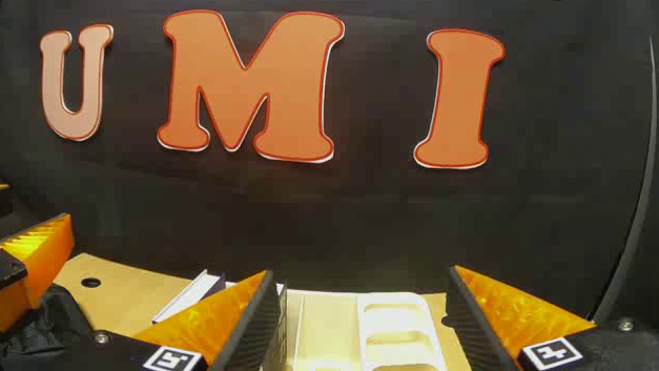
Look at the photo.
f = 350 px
| 3D distance between the spot at pixel [255, 74] and the spot at pixel [492, 153] | 495 mm |
| the spot at pixel [492, 153] distance to camera | 622 mm |
| sensor-to-spot at pixel [89, 300] distance | 587 mm |
| the spot at pixel [204, 14] z-depth | 558 mm |
| the spot at pixel [542, 57] depth (from camera) | 561 mm |
| the spot at pixel [243, 263] camera distance | 735 mm |
| estimated depth of the spot at pixel [161, 246] | 741 mm |
